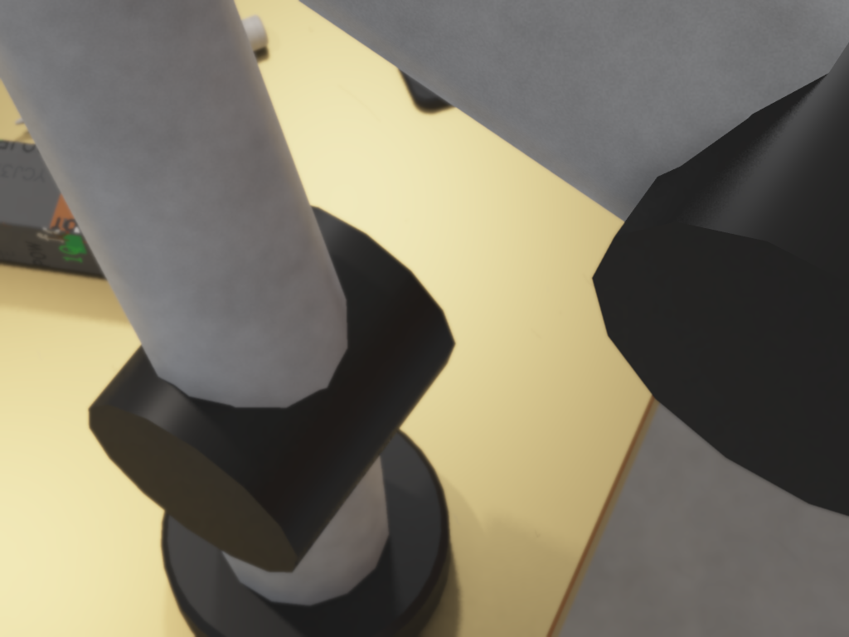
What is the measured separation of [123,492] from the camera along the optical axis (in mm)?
1016

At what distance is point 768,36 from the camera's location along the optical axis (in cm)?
45.1

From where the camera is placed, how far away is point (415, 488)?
973 millimetres

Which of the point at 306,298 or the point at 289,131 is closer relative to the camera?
the point at 306,298

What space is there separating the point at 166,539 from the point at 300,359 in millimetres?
226

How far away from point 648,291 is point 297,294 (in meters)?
0.298

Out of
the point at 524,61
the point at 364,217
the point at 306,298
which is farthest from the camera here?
the point at 364,217

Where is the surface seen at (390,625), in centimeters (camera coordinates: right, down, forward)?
(-1.6, 14.2, 94.0)

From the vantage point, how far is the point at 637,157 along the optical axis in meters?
0.465

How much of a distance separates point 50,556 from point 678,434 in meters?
0.968

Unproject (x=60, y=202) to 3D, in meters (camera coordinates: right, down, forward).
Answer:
(-0.188, -0.060, 1.054)

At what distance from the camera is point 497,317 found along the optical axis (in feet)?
3.469

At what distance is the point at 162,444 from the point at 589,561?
295 millimetres

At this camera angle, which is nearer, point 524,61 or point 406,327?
point 524,61

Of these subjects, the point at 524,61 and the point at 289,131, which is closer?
the point at 524,61

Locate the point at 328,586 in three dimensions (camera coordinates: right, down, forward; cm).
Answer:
(-4.4, 12.3, 93.4)

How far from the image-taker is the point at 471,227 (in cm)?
108.5

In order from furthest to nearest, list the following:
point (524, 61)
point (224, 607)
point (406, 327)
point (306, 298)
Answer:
point (224, 607) > point (406, 327) > point (306, 298) > point (524, 61)

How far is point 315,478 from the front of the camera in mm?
793

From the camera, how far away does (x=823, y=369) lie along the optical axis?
0.449 m

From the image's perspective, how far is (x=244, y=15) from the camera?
1.161m

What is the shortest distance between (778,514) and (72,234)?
3.134 ft

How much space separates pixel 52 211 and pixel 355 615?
0.898 ft
